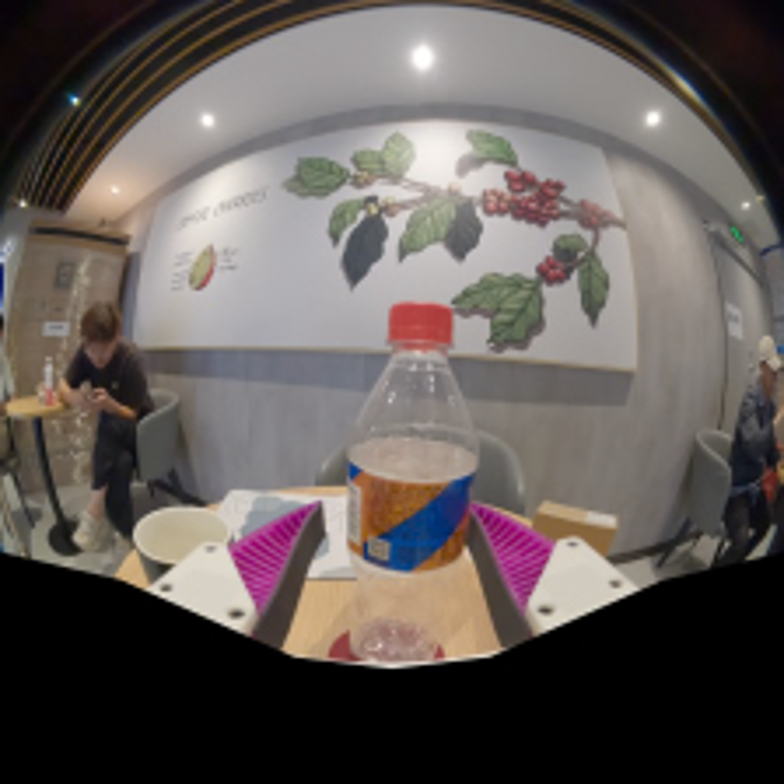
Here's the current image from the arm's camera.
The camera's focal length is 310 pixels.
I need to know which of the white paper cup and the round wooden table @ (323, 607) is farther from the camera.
round wooden table

